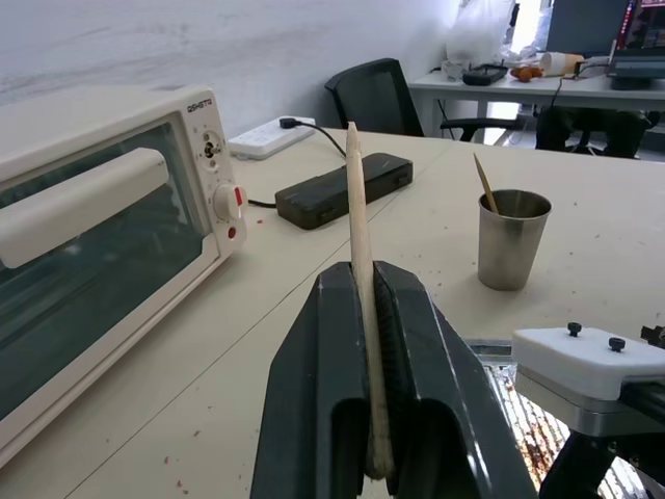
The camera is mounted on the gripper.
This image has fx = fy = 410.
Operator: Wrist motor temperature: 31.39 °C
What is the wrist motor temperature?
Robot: 31.39 °C
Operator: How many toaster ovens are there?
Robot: Just one
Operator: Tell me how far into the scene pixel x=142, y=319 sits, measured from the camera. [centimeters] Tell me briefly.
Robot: Close to 34.3 cm.
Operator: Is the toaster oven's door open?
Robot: No, it's closed
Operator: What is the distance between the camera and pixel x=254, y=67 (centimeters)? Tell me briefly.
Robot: Somewhere near 86.2 cm.
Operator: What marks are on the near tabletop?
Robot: It has small reddish specks scattered on it.
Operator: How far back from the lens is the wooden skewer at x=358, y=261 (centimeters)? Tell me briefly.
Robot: 9.4 cm.
